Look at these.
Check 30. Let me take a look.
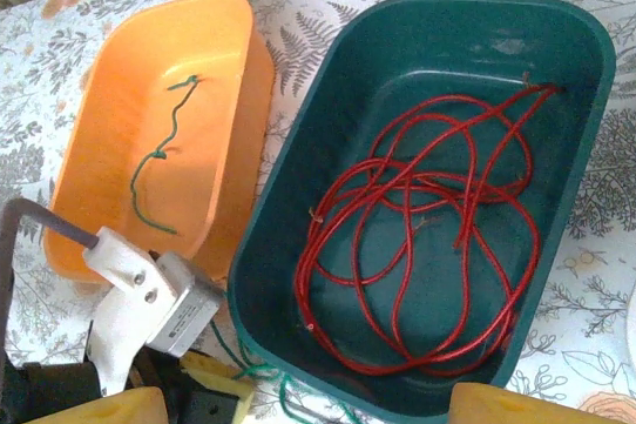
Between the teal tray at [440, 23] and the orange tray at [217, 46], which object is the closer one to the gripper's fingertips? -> the teal tray
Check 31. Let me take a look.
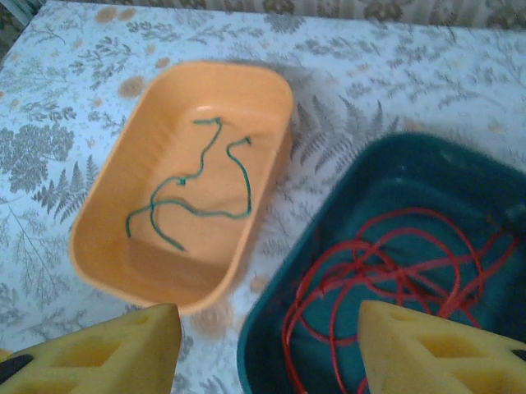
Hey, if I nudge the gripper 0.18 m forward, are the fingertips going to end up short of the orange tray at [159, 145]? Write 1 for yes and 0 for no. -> 1
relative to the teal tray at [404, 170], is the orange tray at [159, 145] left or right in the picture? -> left
